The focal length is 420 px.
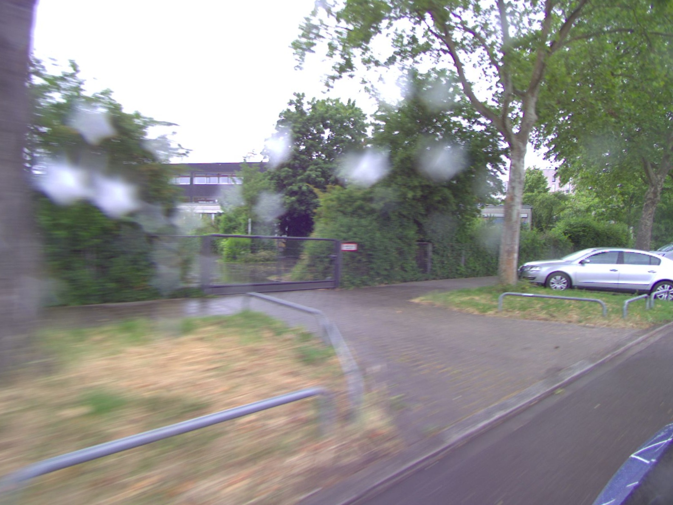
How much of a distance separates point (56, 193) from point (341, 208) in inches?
320

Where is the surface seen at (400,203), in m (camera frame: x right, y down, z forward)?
(2.11, -1.60, 14.29)

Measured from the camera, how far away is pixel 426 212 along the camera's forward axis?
15512 millimetres

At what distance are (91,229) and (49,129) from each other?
6.01ft

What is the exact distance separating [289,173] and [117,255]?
801 inches

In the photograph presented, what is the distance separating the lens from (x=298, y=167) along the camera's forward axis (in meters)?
31.0

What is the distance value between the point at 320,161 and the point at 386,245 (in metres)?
15.6

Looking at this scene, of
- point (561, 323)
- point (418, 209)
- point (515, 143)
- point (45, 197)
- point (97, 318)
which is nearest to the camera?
point (97, 318)

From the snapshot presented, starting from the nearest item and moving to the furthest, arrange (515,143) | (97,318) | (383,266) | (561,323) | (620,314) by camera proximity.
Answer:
(97,318), (561,323), (620,314), (515,143), (383,266)

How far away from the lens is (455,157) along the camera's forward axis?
42.7 feet

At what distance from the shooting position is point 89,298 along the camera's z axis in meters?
7.43

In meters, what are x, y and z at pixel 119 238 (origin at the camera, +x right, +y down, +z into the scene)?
(-4.19, -0.26, 7.87)

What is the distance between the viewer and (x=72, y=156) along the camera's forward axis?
7524mm

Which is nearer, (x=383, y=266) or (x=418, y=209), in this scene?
(x=383, y=266)

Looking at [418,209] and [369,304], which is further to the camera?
[418,209]

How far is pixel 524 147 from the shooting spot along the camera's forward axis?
11437mm

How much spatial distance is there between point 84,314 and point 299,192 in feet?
69.1

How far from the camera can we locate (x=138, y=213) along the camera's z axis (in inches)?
315

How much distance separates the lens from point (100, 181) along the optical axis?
309 inches

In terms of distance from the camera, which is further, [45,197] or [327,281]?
[327,281]

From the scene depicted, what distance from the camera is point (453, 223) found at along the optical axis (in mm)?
15680

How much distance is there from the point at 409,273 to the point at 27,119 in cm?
1201

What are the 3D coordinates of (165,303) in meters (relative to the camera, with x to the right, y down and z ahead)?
(-3.31, 0.95, 7.94)
